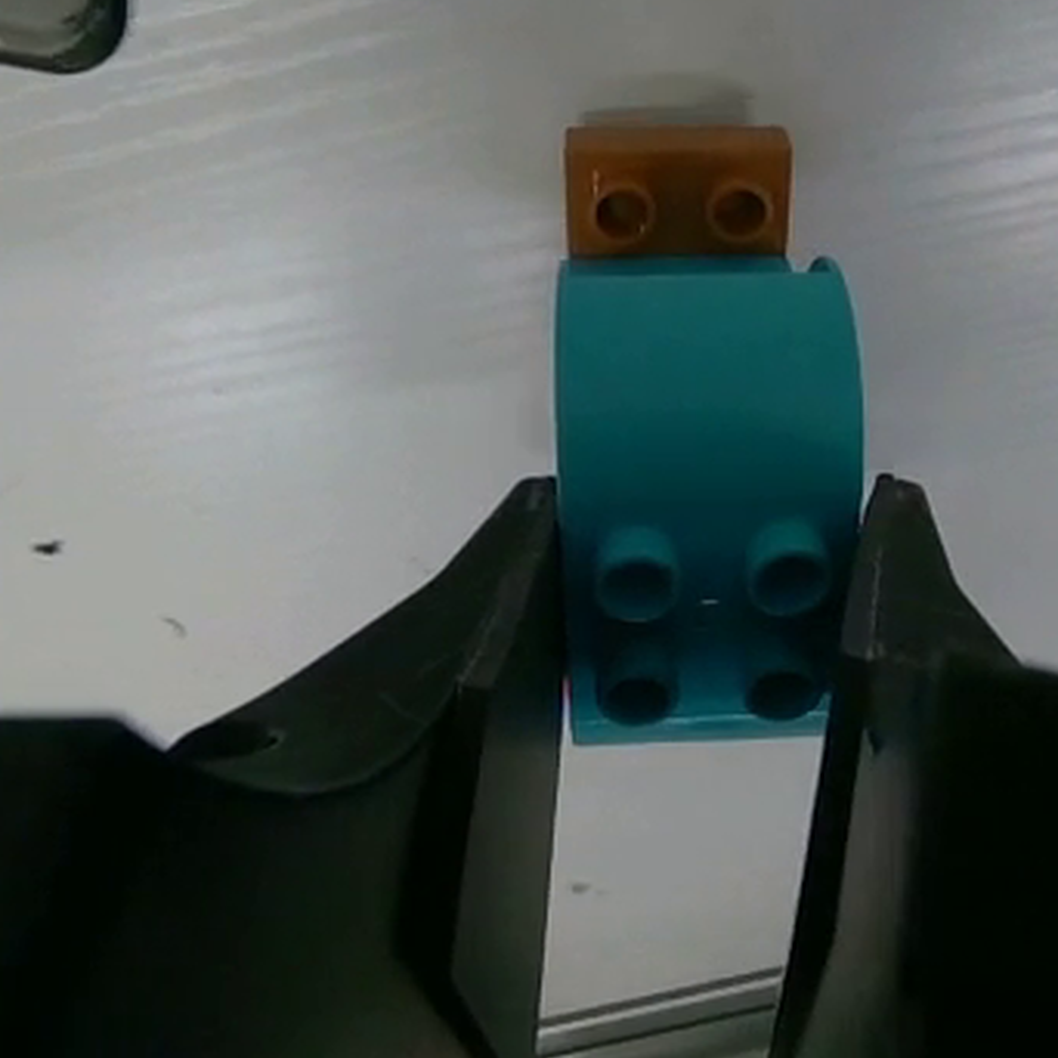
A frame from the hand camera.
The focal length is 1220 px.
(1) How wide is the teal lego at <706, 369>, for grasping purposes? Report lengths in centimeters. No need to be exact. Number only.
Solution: 3
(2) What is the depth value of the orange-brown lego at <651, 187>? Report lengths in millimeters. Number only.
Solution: 166
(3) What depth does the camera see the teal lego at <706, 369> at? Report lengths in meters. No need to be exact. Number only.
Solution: 0.13
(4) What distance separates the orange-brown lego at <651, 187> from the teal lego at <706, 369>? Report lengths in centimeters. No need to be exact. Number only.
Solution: 5
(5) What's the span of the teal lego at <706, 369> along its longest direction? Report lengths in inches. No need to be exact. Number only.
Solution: 2
